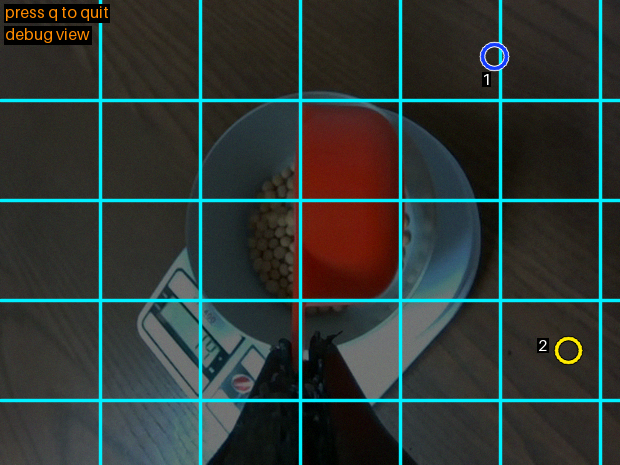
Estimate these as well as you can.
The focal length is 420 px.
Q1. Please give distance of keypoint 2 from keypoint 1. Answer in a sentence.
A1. Measured in 3D, the distance from keypoint 2 to keypoint 1 is 17.2 cm.

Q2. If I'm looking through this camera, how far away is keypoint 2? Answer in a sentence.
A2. Keypoint 2 has a depth from the camera of 22.3 cm.

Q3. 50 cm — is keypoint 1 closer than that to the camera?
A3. yes

